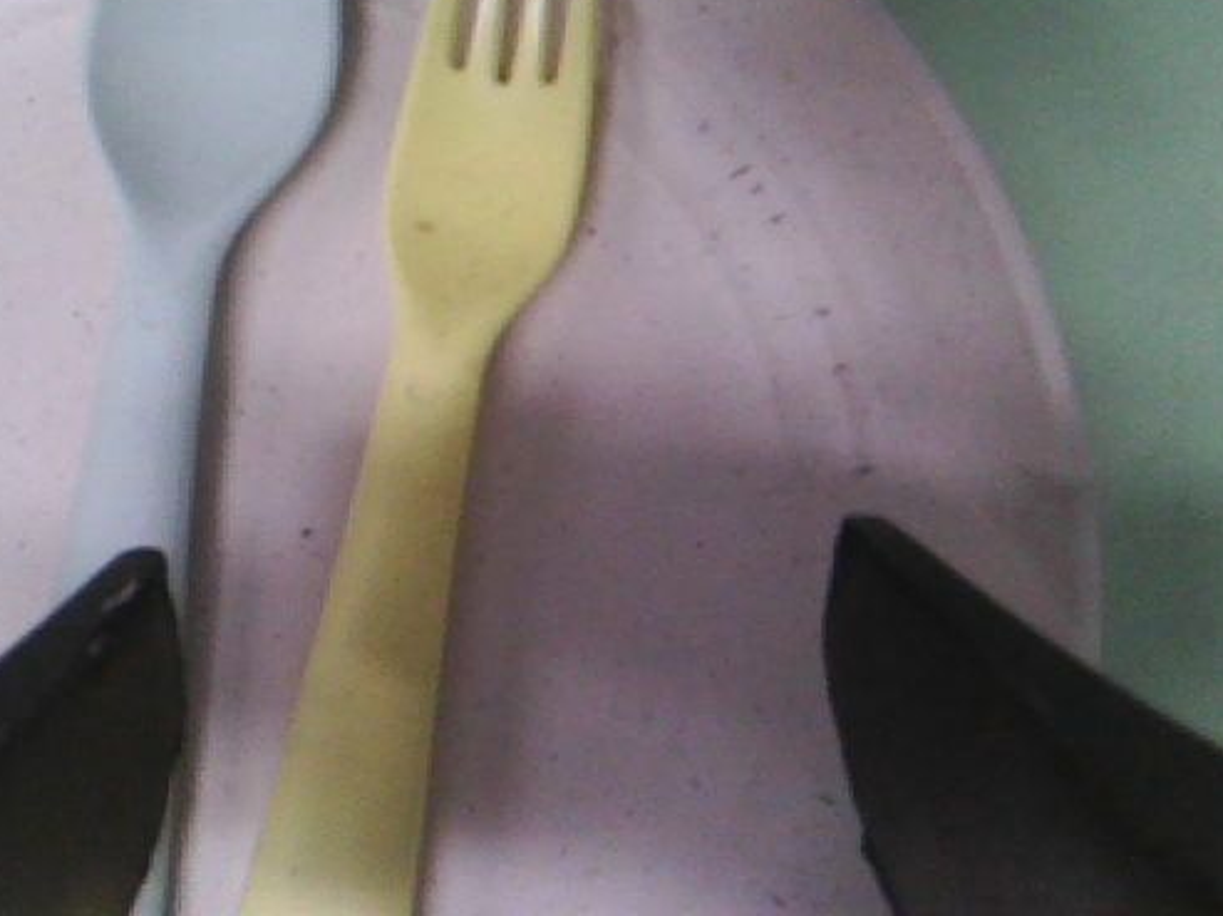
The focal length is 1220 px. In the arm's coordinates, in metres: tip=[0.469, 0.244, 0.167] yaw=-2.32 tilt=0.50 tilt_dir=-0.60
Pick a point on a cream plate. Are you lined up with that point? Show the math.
Cream plate: at (787, 333)
Going straight down, the gripper lands at: (548, 583)
Error right in the image ≈ 0.032 m
Error up in the image ≈ 0.031 m
Image right, in the arm's axes = (cos(yaw), sin(yaw)) = (cos(-2.32), sin(-2.32)) = (-0.681, -0.732)
Image up, in the arm's axes = (-sin(yaw), cos(yaw)) = (0.732, -0.681)
Move = error right × image right + error up × image up = 0.032 × (-0.681, -0.732) + 0.031 × (0.732, -0.681) = (0.001, -0.045) m
Target = tip + move = (0.469, 0.244) + (0.001, -0.045) = (0.470, 0.199) m
Length of the move = √(0.001² + (-0.045)²) = 0.045 m
Lined up (within 0.02 m)? 0.045 ≥ 0.02, so no
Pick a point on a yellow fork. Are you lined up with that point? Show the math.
Yellow fork: at (494, 115)
Going straight down, the gripper lands at: (548, 583)
Error right in the image ≈ -0.004 m
Error up in the image ≈ 0.060 m
Image right, in the arm's axes = (cos(yaw), sin(yaw)) = (cos(-2.32), sin(-2.32)) = (-0.681, -0.732)
Image up, in the arm's axes = (-sin(yaw), cos(yaw)) = (0.732, -0.681)
Move = error right × image right + error up × image up = -0.004 × (-0.681, -0.732) + 0.060 × (0.732, -0.681) = (0.047, -0.038) m
Target = tip + move = (0.469, 0.244) + (0.047, -0.038) = (0.516, 0.206) m
Length of the move = √(0.047² + (-0.038)²) = 0.060 m
Lined up (within 0.02 m)? 0.060 ≥ 0.02, so no
